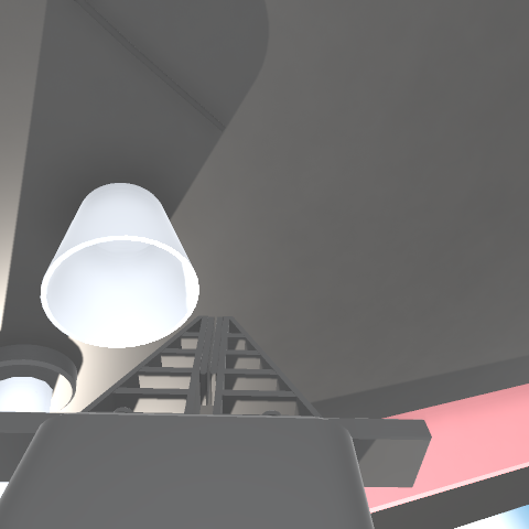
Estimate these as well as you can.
the spot at pixel (151, 205) or the cup closer to end-of-arm tool	The spot at pixel (151, 205).
the spot at pixel (154, 298) forward distance from tips along the gripper's axis	13 centimetres.
TCP to the spot at pixel (261, 309) along tool axis	22 centimetres.
hand lateral shift for the spot at pixel (261, 309)	Right: 2 centimetres.
the spot at pixel (154, 298) lateral position vs fingertips	Left: 6 centimetres.
